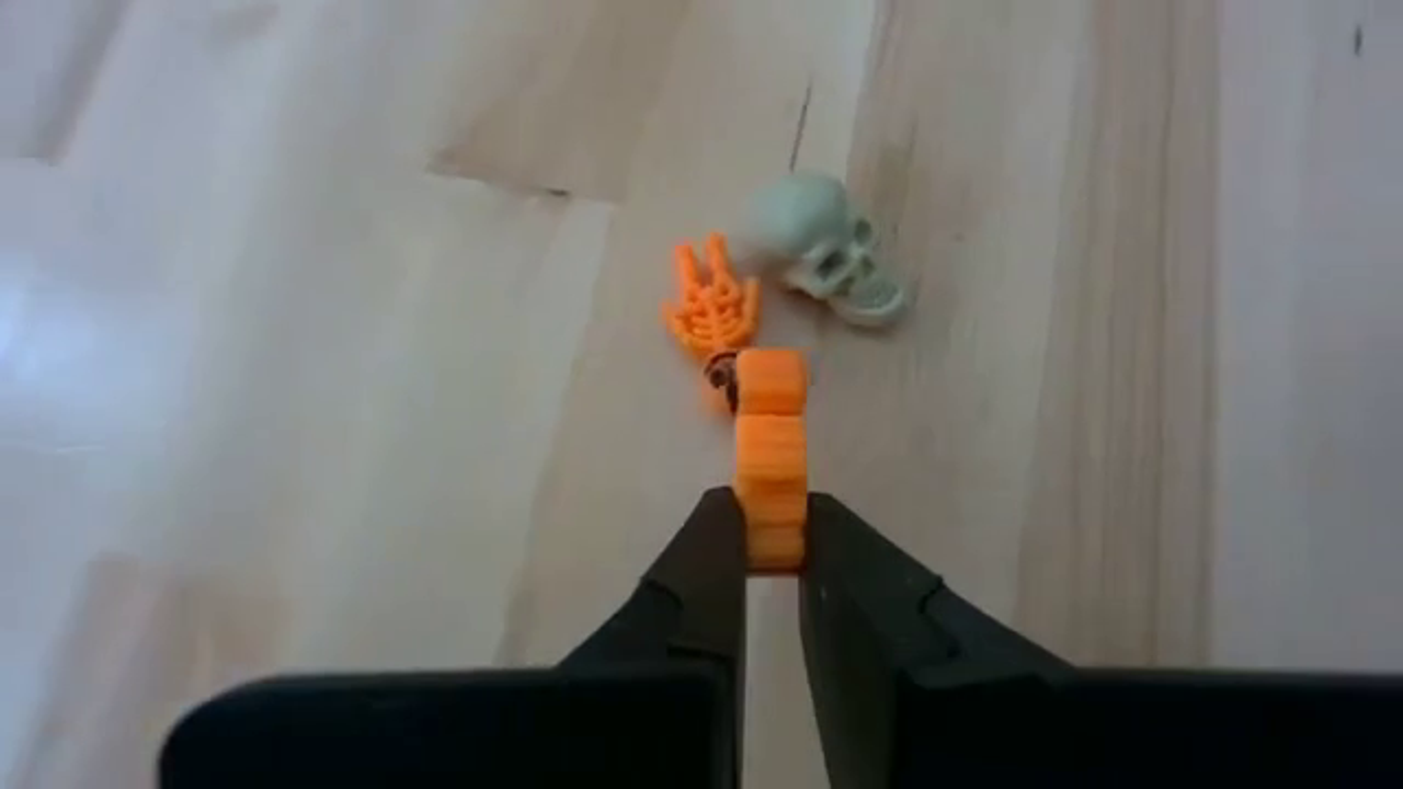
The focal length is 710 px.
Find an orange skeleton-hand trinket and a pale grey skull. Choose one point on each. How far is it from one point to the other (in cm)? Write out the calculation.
Orange skeleton-hand trinket: pixel (757, 375), depth ≈ 10.8 cm
Pale grey skull: pixel (805, 231), depth ≈ 12.6 cm
Difference in the image plane ≈ 2.8 cm
Depth difference = 12.6 - 10.8 = 1.8 cm
Straight-line distance = √(difference in the image plane² + depth difference²) = √(2.8² + 1.8²) = 3.3 cm
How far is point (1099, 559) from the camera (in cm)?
12.6
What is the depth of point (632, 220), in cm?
14.7
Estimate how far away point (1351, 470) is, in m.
0.127
